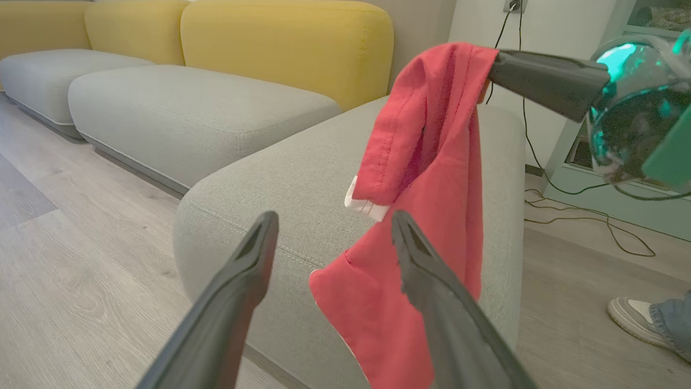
I'm trying to tell which is farther from the camera, the surface at column 261, row 25 or the surface at column 246, row 127.
Answer:
the surface at column 261, row 25
Tell me the distance between the camera and the surface at column 89, row 273.
Answer:
73.2 cm
Camera-to-surface at column 425, row 154 range?
Answer:
20.2 cm
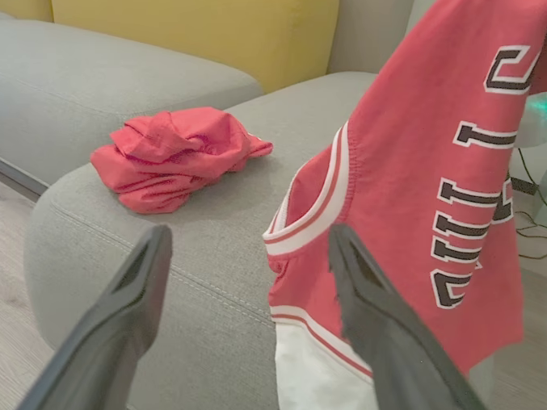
I'm trying to tell which is farther from the camera, the surface at column 142, row 9 or the surface at column 99, row 89.
Answer:
the surface at column 142, row 9
Tell me the distance between the camera and the surface at column 99, row 268.
Answer:
43.1 cm
Camera-to-surface at column 393, row 309 range?
Answer:
8.2 cm
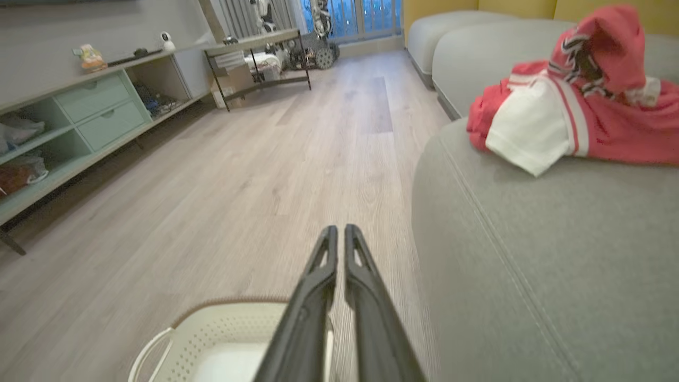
I'm trying to tell which is farther from the camera, the surface at column 243, row 321 or the surface at column 236, row 203.
Answer:
the surface at column 236, row 203
Tell me the distance between the camera and the surface at column 625, row 86.
Answer:
22.6 cm
Camera-to-surface at column 236, row 27 range?
Answer:
315.8 cm
